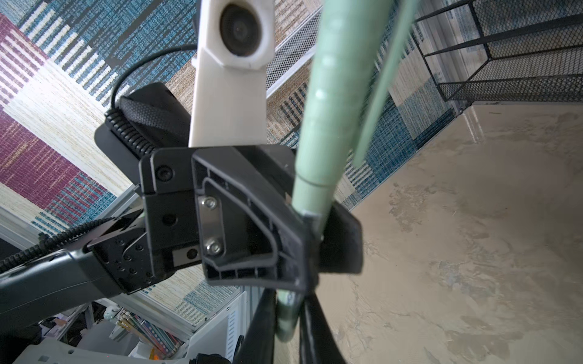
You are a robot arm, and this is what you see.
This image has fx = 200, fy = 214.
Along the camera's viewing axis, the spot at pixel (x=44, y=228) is 497 millimetres out.
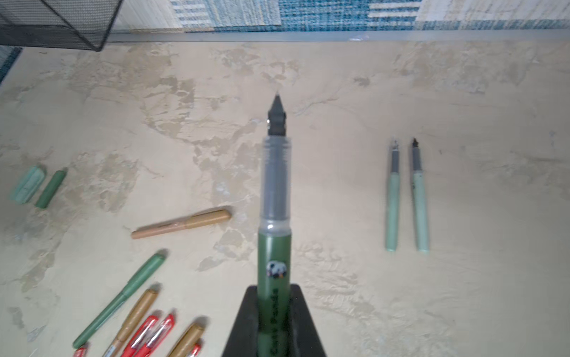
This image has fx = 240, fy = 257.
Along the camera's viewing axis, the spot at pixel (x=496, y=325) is 240 millimetres out.
